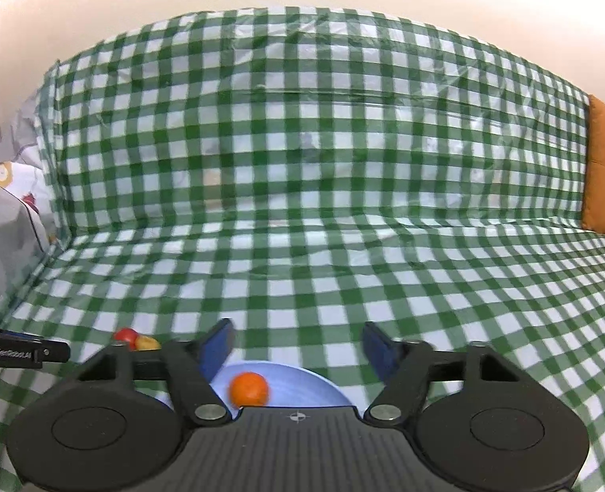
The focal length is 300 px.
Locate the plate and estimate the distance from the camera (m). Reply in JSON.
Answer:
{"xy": [321, 391], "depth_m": 0.251}

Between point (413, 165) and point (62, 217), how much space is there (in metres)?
0.71

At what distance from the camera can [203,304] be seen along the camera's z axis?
14.56 inches

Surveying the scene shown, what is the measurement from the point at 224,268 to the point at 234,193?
0.17 m

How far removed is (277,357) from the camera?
30.6 cm

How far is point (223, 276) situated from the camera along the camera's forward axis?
0.42 meters

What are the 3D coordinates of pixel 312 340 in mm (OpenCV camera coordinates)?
(12, 107, 326)

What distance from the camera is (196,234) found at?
1.675ft

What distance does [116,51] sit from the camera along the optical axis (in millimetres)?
423

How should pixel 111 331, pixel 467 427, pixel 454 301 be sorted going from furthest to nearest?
pixel 454 301, pixel 111 331, pixel 467 427

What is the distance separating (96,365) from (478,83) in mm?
737

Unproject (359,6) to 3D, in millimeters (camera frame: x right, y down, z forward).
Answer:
(125, -520, 479)

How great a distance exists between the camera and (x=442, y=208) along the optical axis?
0.58m

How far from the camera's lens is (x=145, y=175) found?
1.656 feet

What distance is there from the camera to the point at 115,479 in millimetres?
30

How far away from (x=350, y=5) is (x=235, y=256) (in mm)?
572

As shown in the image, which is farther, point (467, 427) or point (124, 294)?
point (124, 294)

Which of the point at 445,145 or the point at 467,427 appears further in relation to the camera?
the point at 445,145
